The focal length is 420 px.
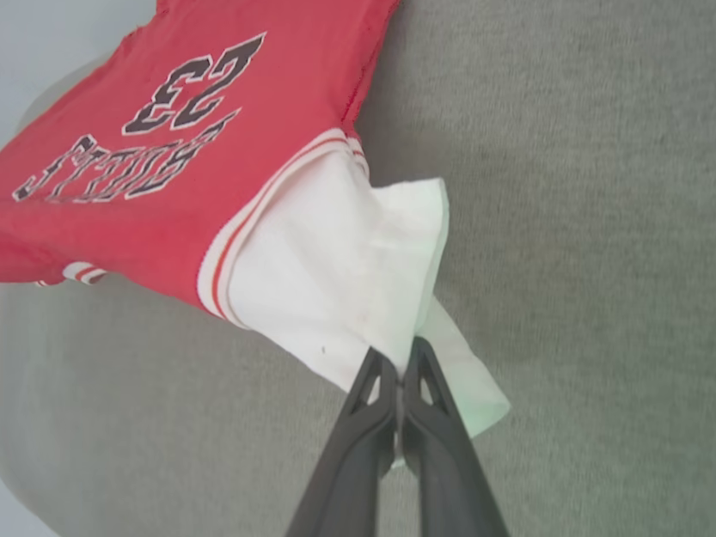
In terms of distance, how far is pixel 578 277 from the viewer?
0.527 ft

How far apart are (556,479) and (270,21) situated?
0.912ft

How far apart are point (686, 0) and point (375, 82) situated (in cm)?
14.1

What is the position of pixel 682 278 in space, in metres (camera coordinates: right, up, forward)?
(0.116, -0.004, 0.143)

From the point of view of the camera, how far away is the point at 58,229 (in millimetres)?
227

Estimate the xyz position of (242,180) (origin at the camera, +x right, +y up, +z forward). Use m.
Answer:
(-0.047, 0.036, 0.181)

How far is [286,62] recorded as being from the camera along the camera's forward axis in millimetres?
228

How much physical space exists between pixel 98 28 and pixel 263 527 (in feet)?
2.040

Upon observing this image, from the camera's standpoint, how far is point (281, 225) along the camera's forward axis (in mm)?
150

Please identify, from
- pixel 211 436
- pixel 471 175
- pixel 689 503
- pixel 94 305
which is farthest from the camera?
pixel 94 305

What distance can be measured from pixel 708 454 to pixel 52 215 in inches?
12.14

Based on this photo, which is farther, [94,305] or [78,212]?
[94,305]

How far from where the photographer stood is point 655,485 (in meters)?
0.140

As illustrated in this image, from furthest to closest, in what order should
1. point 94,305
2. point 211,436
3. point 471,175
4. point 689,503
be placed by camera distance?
point 94,305
point 211,436
point 471,175
point 689,503

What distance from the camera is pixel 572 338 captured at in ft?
0.522

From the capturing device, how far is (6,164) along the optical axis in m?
0.332

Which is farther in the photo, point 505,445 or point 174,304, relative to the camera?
point 174,304

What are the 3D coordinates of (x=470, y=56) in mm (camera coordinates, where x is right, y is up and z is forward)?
(54, 102, 202)

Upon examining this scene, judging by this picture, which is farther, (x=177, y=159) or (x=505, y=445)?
(x=177, y=159)

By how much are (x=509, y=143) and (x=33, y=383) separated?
44.5cm

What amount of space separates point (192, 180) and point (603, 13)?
0.634 ft

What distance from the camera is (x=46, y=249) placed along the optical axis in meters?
0.249

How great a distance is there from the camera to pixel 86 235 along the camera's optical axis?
0.696ft
